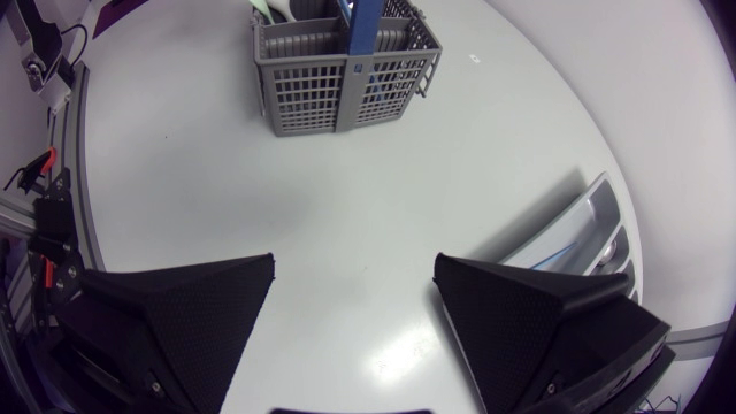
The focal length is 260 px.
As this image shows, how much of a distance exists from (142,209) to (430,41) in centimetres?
34.2

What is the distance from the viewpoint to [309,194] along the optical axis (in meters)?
0.255

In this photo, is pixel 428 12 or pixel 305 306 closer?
pixel 305 306

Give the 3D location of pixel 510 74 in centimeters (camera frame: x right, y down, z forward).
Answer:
(27.2, -21.4, 37.3)

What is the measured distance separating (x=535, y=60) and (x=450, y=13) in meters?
0.212

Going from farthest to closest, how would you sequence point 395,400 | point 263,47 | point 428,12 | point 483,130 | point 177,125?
point 428,12, point 483,130, point 177,125, point 395,400, point 263,47

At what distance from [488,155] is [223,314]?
0.329 m

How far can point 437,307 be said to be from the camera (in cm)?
23.9

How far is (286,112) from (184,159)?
136 mm

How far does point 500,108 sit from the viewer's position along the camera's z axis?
33.8cm

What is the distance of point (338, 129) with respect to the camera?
0.266 m

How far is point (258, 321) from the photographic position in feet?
0.691

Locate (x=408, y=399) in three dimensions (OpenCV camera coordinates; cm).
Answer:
(5.3, 21.1, 20.4)

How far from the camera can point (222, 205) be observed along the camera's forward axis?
238mm

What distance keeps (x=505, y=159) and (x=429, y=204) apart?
0.139 meters

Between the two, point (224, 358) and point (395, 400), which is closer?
point (224, 358)

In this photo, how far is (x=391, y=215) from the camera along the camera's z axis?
0.857 ft

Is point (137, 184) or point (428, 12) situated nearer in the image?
point (137, 184)

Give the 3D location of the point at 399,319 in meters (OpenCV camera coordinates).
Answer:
(0.041, 0.121, 0.231)

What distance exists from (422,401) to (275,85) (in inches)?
13.04

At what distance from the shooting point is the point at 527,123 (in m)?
0.340

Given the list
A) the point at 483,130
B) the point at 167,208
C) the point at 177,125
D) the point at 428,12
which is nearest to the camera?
the point at 167,208

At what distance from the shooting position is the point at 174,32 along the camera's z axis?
0.302m
